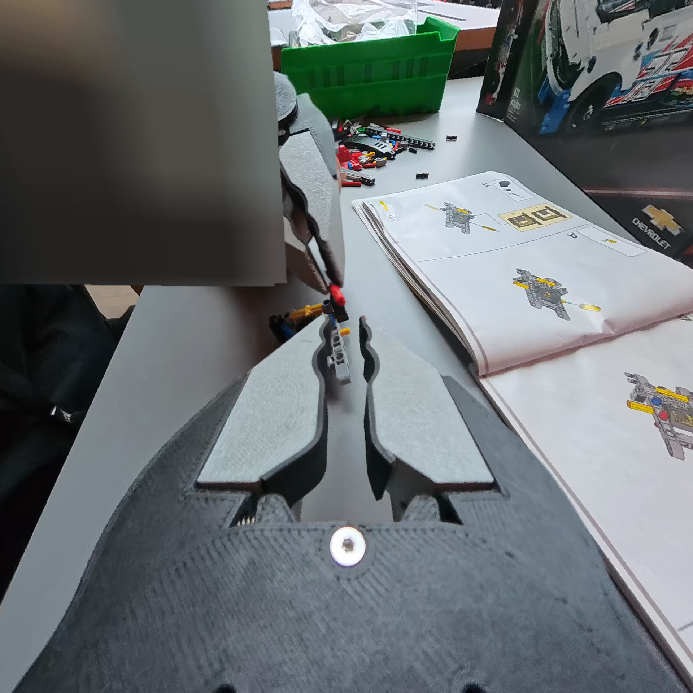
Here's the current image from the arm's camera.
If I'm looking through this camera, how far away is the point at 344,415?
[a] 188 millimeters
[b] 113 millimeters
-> a
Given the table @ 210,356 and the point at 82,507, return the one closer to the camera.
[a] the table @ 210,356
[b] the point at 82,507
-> b
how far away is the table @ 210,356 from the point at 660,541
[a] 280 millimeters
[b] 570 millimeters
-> a
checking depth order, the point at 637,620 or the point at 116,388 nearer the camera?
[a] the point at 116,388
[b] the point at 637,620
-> b
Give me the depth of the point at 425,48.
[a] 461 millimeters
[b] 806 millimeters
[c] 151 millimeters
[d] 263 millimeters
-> a
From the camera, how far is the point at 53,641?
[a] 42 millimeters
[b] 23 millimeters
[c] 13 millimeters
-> a
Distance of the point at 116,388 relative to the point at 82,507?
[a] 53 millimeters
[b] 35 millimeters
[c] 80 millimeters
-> c
